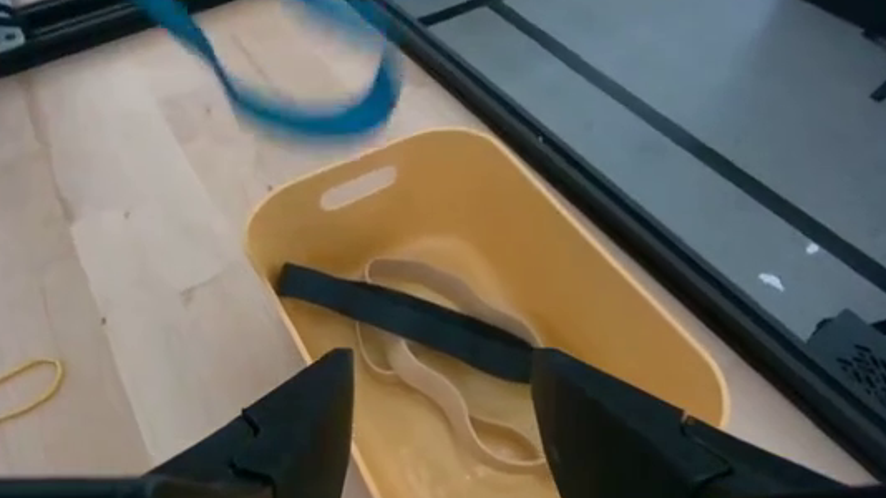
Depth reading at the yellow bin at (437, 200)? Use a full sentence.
The distance between the camera and the yellow bin comes out to 12.6 inches.
